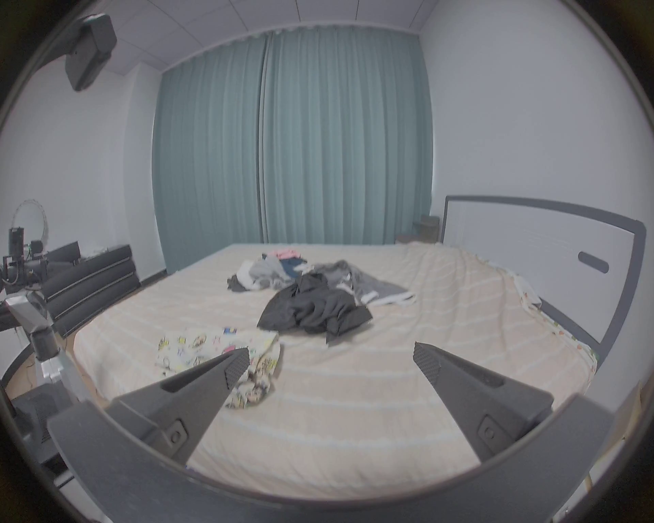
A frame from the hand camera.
distance camera pixel (356,144)
a. 1.47 m
b. 2.17 m
a
Depth check: is pixel (348,337) in front of pixel (204,189) from the camera's point of view?
a. Yes
b. No
a
From this vantage point, how far off is pixel (393,242)?
a. 5.38 m
b. 9.34 m
c. 3.10 m
d. 1.79 m
d
For this image, determine the depth of pixel (370,154).
a. 1.50 m
b. 2.36 m
a
distance from pixel (370,154) to pixel (204,189)?
a. 1.80 m
b. 0.88 m
a
